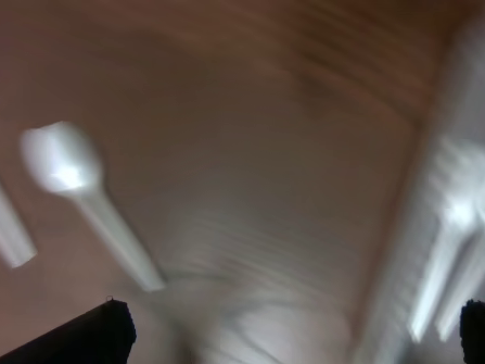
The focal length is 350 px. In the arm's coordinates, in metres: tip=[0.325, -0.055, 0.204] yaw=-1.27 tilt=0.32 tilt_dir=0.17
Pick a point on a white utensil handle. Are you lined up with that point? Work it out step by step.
White utensil handle: at (92, 201)
Spot straight below the gripper: (280, 199)
Offset right in the image ≈ -0.165 m
Offset up in the image ≈ -0.003 m
Image right, in the arm's axes = (cos(yaw), sin(yaw)) = (cos(-1.27), sin(-1.27)) = (0.296, -0.955)
Image up, in the arm's axes = (-sin(yaw), cos(yaw)) = (0.955, 0.296)
Move = offset right × image right + offset up × image up = -0.165 × (0.296, -0.955) + (-0.003) × (0.955, 0.296) = (-0.052, 0.157) m
New position = tip + move = (0.325, -0.055) + (-0.052, 0.157) = (0.273, 0.102) m
Length of the move = √((-0.052)² + 0.157²) = 0.165 m
Lined up (within 0.02 m)? 0.165 ≥ 0.02, so no
